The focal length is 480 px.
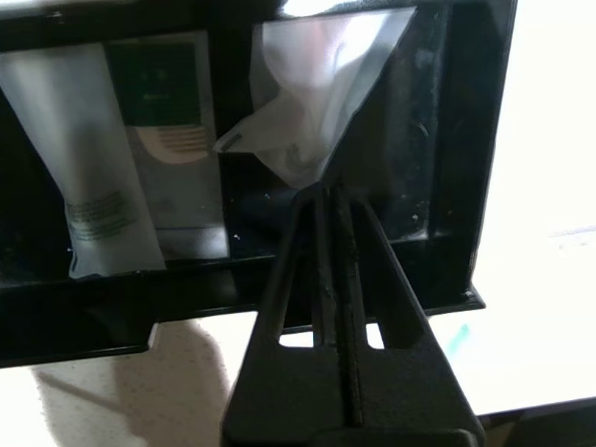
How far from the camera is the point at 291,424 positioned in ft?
0.231

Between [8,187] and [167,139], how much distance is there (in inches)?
2.69

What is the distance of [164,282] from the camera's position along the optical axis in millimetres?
212

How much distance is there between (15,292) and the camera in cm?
20.8

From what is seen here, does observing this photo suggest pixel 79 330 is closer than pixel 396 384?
No

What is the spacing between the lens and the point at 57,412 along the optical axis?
0.281m

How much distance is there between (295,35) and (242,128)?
1.61 inches

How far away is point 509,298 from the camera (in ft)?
0.873

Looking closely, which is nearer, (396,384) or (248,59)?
(396,384)

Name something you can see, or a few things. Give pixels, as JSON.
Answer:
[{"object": "clear packet", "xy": [311, 100]}]

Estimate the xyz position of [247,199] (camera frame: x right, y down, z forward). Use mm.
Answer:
(-21, -10, 204)

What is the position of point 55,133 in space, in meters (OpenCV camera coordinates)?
(-0.086, -0.032, 0.168)

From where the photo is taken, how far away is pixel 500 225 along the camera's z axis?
242 mm

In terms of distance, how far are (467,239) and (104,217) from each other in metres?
0.148

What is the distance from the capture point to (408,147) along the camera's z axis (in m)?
0.199

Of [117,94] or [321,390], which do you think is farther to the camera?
[117,94]

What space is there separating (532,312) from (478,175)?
0.129m

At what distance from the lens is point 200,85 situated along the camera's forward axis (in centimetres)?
17.4
